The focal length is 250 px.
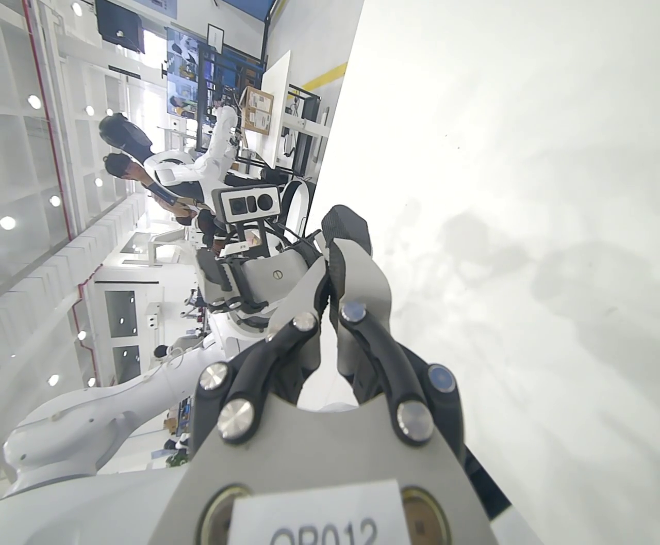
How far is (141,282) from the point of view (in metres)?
4.653

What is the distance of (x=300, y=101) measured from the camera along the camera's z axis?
230.8 cm

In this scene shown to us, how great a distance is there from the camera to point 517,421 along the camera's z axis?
0.202 metres

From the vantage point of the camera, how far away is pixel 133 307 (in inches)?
189.45

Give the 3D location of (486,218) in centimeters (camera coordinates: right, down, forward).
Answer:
(15.2, -4.3, 23.3)

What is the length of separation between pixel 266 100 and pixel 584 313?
1.689 metres

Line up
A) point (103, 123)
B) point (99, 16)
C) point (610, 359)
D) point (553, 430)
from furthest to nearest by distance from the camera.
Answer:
point (99, 16), point (103, 123), point (553, 430), point (610, 359)

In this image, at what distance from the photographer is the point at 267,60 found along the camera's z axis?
3.662 metres

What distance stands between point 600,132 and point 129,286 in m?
6.223

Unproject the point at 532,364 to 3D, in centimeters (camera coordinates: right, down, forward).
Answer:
(16.6, 8.6, 19.5)

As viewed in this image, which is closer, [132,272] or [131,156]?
[131,156]

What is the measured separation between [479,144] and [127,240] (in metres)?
6.534

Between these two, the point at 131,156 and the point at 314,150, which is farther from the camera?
the point at 314,150

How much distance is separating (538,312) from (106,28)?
5.963m

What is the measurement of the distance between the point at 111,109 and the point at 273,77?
5036mm

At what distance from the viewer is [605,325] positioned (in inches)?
6.33

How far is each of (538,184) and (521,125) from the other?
2.29 inches

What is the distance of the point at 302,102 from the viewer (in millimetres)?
2270

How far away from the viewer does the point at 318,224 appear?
57.1cm

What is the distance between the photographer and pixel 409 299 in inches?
12.46

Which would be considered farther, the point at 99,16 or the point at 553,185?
the point at 99,16

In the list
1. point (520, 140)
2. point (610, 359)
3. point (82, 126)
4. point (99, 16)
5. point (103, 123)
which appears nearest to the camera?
point (610, 359)

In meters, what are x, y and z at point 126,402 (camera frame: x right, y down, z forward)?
(-0.392, 0.266, 0.430)
